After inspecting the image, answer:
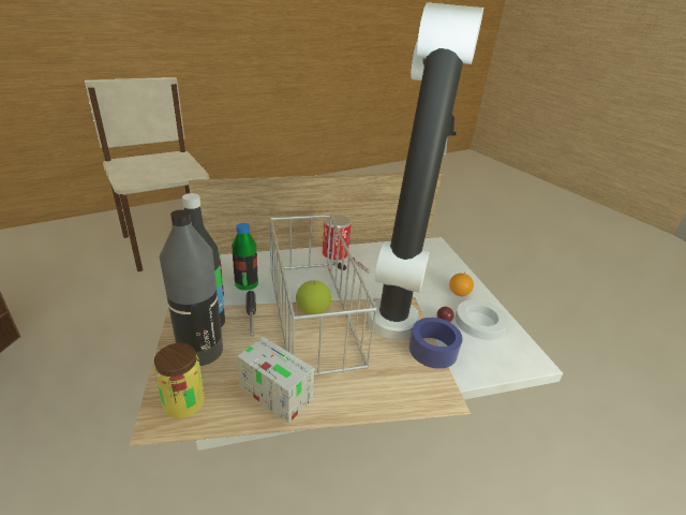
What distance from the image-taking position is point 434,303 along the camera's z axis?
1055mm

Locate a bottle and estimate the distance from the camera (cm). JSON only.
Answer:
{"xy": [192, 289], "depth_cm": 73.2}

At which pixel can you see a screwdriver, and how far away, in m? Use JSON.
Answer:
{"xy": [251, 309], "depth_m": 0.954}

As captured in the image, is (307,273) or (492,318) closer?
(492,318)

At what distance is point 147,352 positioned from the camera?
173.5 cm

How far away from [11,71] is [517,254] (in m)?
2.92

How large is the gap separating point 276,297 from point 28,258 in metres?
1.91

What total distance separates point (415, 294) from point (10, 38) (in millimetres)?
2353

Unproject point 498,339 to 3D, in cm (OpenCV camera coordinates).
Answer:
(35.2, 18.5, 95.9)

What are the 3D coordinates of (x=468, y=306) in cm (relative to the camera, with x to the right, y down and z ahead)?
(30.1, 11.6, 101.5)

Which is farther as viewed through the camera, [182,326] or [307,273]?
[307,273]

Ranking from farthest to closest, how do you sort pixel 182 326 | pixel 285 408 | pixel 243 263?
pixel 243 263, pixel 182 326, pixel 285 408

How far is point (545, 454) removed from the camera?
147.6 centimetres

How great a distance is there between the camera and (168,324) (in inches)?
36.32

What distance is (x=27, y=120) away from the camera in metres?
2.25

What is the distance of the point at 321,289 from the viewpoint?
94.9 cm

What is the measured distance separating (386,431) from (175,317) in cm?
100.5

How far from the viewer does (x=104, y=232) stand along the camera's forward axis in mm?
2486

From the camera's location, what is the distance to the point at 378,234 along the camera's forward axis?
1.39 m
